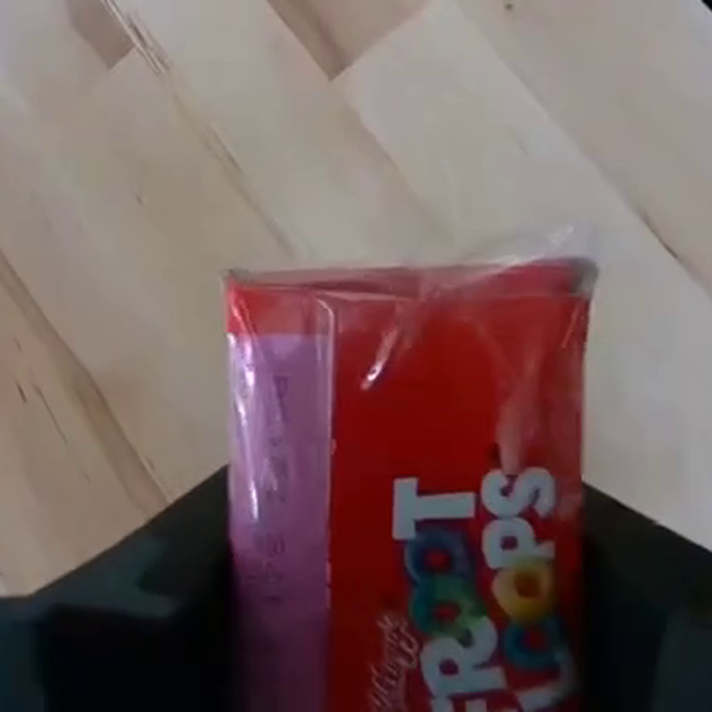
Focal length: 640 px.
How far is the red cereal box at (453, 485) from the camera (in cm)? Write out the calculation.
Physical size ≈ 3.8 cm
Edges: (230, 485), (580, 485)
Size in the image = 580 − 230 = 350 px
Distance = focal length × physical size ÷ size in the image = 640 × 3.8 ÷ 350 = 6.9 cm
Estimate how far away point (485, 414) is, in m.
0.07
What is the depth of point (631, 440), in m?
0.18
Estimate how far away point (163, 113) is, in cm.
21.3
